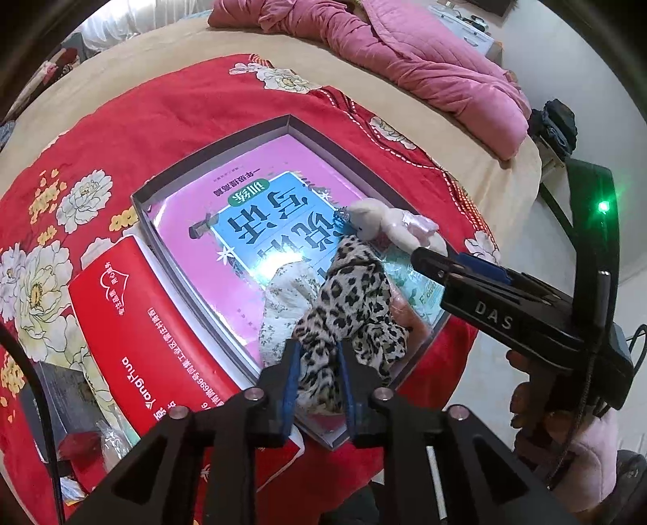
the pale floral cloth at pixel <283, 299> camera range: 15.9 centimetres
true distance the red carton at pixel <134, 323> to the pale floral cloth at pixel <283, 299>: 9.6 centimetres
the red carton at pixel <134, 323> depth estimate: 11.0 centimetres
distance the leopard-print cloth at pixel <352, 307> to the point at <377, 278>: 2.5 centimetres
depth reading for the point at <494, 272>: 16.9 centimetres
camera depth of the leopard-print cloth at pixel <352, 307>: 13.6 centimetres
